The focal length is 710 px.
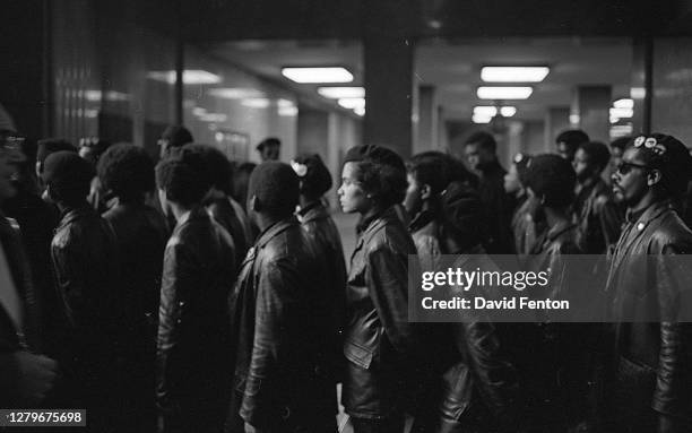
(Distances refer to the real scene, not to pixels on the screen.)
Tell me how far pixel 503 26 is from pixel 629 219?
3.88 meters

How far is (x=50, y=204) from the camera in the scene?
335cm

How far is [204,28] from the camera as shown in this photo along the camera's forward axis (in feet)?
21.3

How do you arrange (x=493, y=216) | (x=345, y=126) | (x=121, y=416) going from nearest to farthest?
(x=121, y=416)
(x=493, y=216)
(x=345, y=126)

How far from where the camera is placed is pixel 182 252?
2.95 metres

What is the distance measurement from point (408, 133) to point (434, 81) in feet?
20.5

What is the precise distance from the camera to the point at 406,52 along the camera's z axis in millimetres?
7078

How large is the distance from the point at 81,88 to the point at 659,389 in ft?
15.8

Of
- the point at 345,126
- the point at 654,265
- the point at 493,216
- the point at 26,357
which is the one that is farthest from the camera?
the point at 345,126

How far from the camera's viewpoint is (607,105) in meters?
14.2

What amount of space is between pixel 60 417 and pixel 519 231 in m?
3.54

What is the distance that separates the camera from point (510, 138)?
88.8ft

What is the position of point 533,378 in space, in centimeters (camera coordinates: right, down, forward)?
(88, 76, 334)

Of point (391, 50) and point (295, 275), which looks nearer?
point (295, 275)

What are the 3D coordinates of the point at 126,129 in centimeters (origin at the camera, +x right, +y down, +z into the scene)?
(-198, -79, 644)

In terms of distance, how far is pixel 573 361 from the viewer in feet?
10.7

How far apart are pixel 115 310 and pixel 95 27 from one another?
331cm

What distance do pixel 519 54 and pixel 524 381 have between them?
22.7ft

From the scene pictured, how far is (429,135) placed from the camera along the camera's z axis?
14.0 meters

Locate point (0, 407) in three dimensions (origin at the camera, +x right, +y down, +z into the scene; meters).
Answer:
(-1.05, 0.58, 2.17)

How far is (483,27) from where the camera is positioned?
258 inches

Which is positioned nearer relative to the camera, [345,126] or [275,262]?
[275,262]

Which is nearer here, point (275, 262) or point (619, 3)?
point (275, 262)
